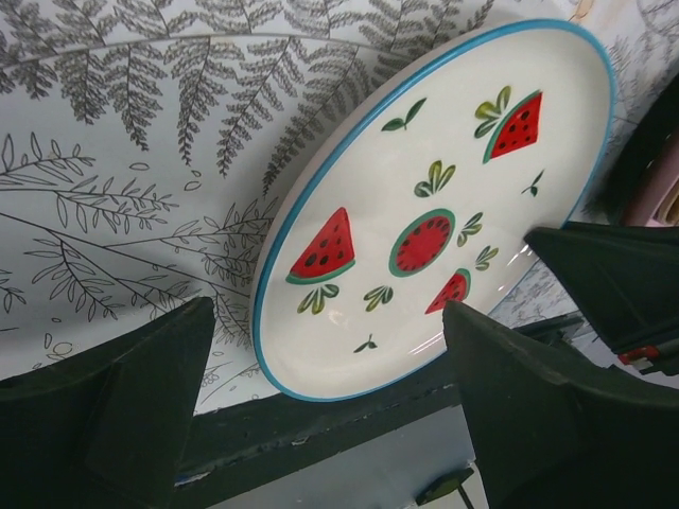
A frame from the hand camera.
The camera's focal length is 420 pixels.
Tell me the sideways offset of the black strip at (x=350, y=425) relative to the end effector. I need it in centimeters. 1.7 to the right
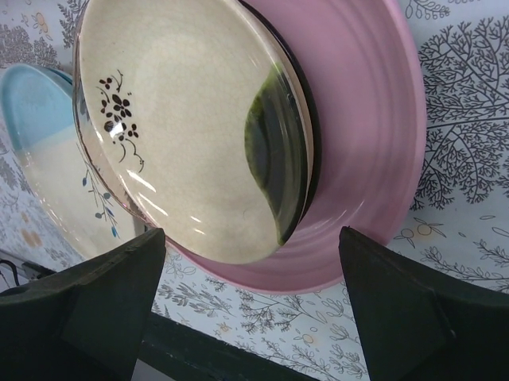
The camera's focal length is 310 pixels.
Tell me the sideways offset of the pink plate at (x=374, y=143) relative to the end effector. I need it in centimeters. 5.7 to the right
